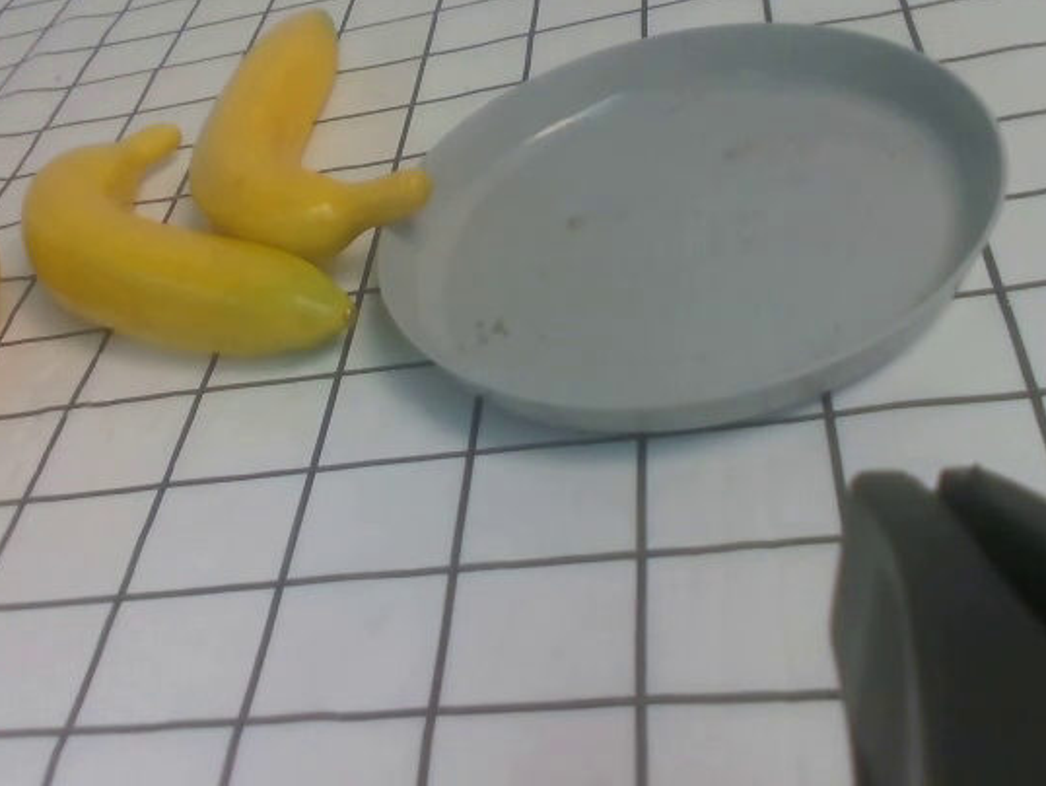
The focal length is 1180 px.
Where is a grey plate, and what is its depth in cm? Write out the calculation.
Pixel: (702, 224)
Opposite edges: (379, 286), (1003, 173)
Size in the image = √((1003 − 379)² + (286 − 173)²) = 634 px
Physical size ≈ 18.6 cm
Distance = focal length × physical size / size in the image = 1180 × 18.6 / 634 = 34.6 cm
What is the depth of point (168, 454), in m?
0.373
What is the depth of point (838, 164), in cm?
37.5
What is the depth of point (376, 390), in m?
0.368
